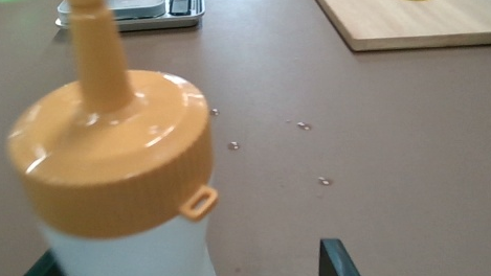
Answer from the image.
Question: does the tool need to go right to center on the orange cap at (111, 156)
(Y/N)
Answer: N

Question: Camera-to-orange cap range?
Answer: 0.081 meters

